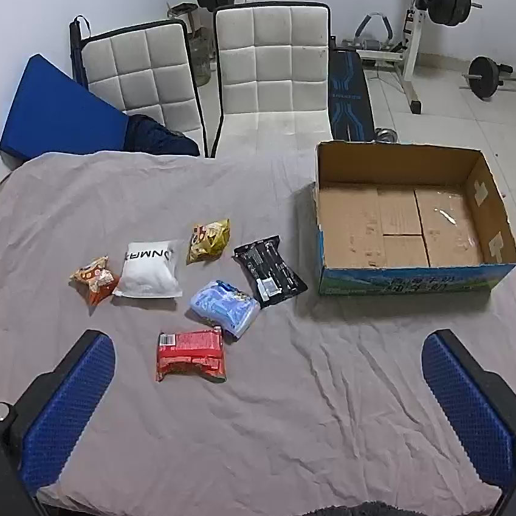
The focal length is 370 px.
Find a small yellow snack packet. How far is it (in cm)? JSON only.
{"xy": [209, 239], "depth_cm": 64.8}
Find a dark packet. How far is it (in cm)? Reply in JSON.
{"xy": [276, 282], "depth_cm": 62.3}
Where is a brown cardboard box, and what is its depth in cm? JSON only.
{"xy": [408, 217], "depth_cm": 69.0}
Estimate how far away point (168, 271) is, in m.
0.59
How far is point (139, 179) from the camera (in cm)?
77.1
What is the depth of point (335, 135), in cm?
172.9
